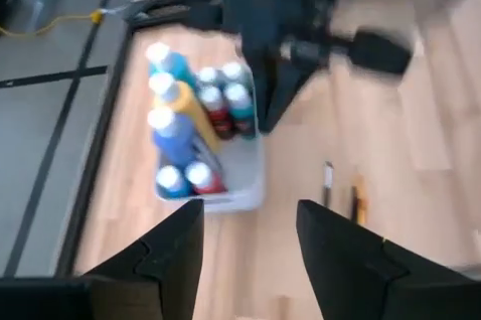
**How far ahead along the tool axis is the white cap near <163, 85> from the TCP (centimetres)? Format: JSON**
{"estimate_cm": 28.4}

**The white cap near <163, 85>: left or right of the hand? Format: JSON**
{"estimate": "left"}

